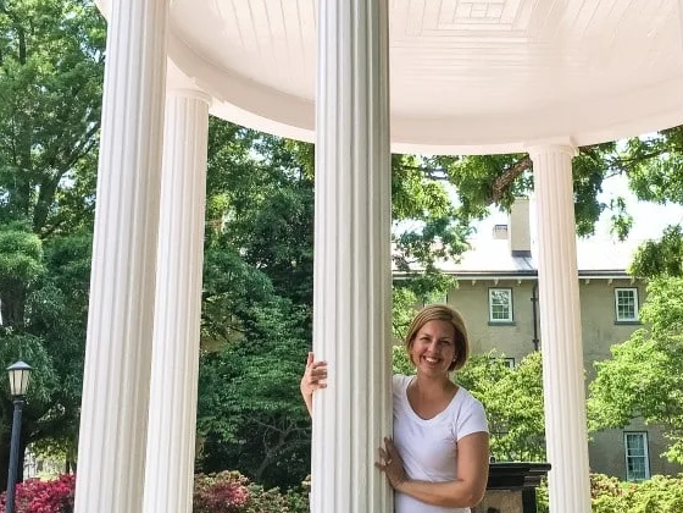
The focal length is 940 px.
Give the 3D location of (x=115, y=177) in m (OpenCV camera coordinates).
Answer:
(-1.79, -0.63, 7.77)

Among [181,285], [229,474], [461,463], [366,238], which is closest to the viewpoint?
[461,463]

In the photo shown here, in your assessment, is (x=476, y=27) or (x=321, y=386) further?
(x=476, y=27)

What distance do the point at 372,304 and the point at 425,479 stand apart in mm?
1132

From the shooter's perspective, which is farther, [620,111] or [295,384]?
[295,384]

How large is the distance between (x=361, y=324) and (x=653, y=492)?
17.1m

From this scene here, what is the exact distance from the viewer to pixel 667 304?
28.5 metres

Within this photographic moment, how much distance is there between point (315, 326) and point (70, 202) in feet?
92.1

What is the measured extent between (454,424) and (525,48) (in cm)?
697

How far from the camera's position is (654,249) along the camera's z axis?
54.4 feet

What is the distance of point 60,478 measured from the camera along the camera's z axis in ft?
82.0

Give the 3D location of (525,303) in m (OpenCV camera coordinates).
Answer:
(7.88, 2.02, 40.04)

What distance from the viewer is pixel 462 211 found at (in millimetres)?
17681

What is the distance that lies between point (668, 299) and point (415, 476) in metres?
25.2

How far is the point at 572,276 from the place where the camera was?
12.1 meters

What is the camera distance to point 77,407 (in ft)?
94.1

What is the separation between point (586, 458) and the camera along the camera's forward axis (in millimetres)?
11585

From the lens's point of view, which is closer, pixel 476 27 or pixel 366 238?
pixel 366 238

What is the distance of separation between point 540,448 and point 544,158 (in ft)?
61.7

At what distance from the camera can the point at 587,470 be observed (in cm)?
1153

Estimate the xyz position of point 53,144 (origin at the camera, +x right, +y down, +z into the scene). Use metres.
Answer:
(-9.08, -3.56, 30.99)

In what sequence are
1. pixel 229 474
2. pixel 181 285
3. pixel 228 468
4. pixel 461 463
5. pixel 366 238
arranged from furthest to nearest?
pixel 228 468
pixel 229 474
pixel 181 285
pixel 366 238
pixel 461 463

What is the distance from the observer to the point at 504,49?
436 inches
